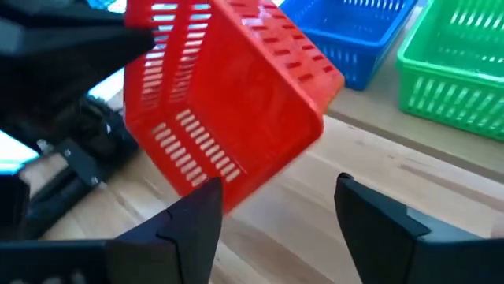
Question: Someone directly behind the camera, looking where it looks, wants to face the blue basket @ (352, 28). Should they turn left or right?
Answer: right

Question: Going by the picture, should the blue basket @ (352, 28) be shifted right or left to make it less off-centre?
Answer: left

